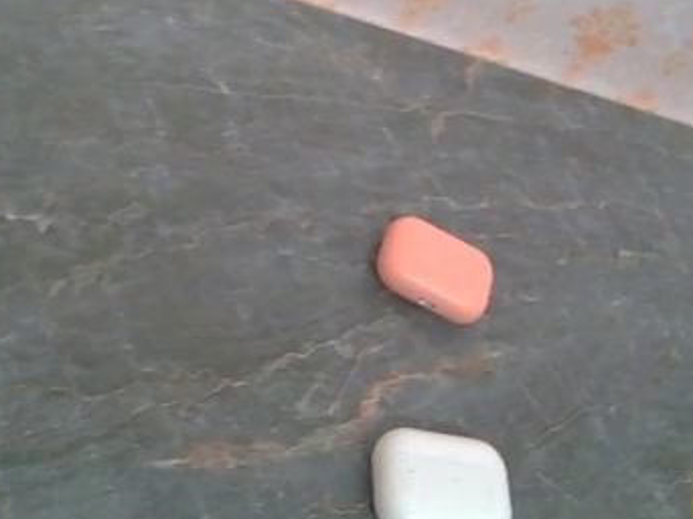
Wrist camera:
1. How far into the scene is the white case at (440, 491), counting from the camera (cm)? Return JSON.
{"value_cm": 32.8}
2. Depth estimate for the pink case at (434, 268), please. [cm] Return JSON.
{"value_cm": 39.4}
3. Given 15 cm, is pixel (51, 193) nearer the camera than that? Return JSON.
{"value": false}
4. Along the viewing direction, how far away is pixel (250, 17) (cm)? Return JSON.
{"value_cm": 47.8}
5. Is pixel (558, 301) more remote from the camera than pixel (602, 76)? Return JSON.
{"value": false}
